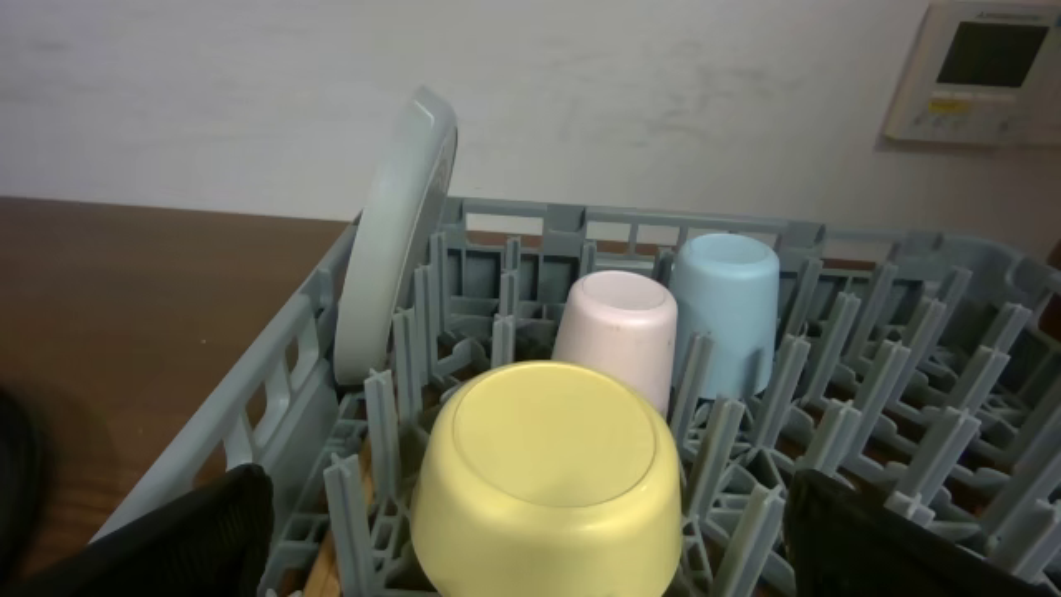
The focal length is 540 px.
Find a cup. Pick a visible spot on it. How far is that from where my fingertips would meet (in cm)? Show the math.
Where the fingertips would meet: at (524, 494), depth: about 9.5 cm
Cup: at (617, 332), depth: about 26.8 cm
Forward = object depth - fingertip depth = 26.8 - 9.5 = 17.3 cm
Right of the fingertips: about 4.6 cm
Down from the fingertips: about -1.7 cm
Total distance = sqrt(forward^2 + right^2 + down^2) = sqrt(17.3^2 + 4.6^2 + (-1.7)^2) = 18.0 cm
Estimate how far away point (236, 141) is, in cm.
59.5
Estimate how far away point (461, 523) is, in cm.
18.2
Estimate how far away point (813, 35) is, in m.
0.52
